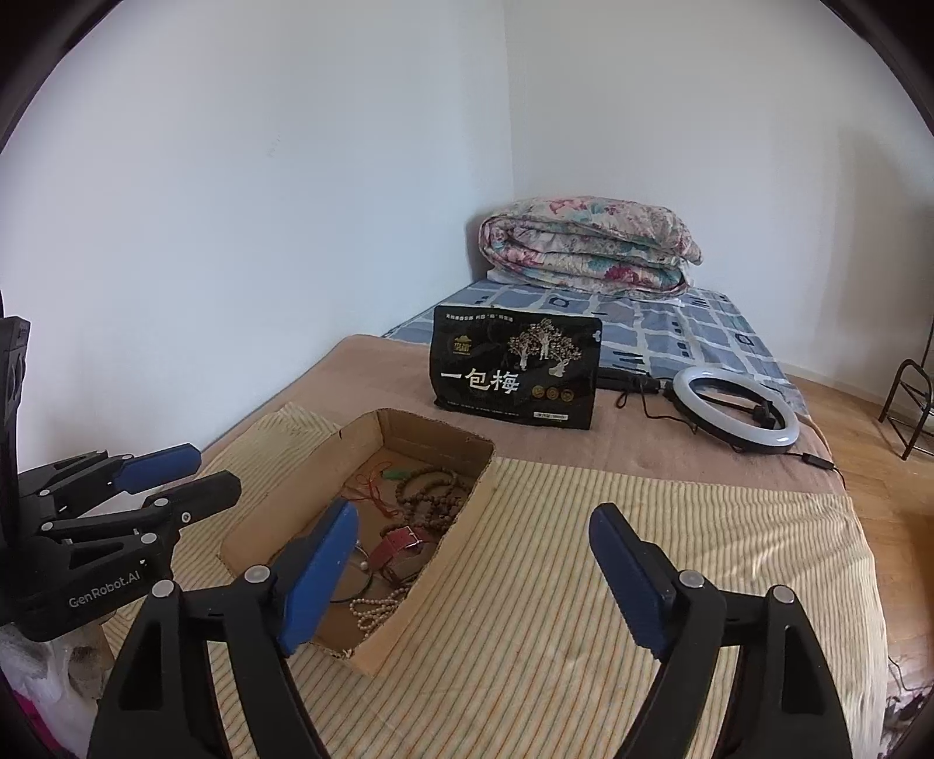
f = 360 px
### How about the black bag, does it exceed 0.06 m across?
yes

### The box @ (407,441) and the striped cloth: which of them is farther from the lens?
box

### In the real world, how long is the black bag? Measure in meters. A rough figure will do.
0.23

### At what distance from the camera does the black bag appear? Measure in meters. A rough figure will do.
0.48

